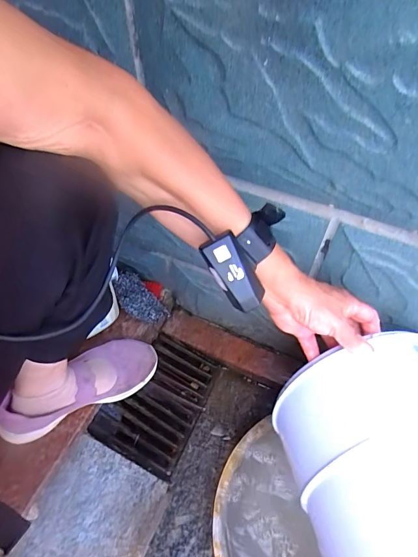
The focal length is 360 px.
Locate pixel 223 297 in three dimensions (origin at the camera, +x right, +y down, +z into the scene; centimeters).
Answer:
(2.6, 3.4, 64.8)

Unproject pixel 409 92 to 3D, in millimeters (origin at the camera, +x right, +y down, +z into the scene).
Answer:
(159, -148, 287)

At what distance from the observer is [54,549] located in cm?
51.9

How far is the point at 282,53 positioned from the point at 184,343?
0.552m

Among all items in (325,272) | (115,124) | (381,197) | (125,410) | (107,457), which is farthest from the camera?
(125,410)

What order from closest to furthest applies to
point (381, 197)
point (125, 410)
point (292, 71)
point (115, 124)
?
1. point (115, 124)
2. point (292, 71)
3. point (381, 197)
4. point (125, 410)

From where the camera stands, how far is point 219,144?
396 millimetres

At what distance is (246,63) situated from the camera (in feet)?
1.047

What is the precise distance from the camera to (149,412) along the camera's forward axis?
679mm

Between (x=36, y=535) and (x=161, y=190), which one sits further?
(x=36, y=535)

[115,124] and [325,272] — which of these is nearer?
[115,124]

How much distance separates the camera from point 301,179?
392 mm

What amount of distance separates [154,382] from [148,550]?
0.263 metres

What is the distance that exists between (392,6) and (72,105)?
23.7 cm

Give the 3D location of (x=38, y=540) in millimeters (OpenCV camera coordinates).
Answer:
(-242, 371, 513)

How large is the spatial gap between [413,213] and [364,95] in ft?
0.437

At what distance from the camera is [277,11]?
283 mm

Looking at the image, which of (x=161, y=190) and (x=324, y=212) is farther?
(x=324, y=212)

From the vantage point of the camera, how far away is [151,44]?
0.340 meters

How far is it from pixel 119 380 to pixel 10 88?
1.486ft

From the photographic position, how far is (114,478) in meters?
0.581

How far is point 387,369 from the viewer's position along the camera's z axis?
39.2cm

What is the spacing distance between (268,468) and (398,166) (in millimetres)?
452
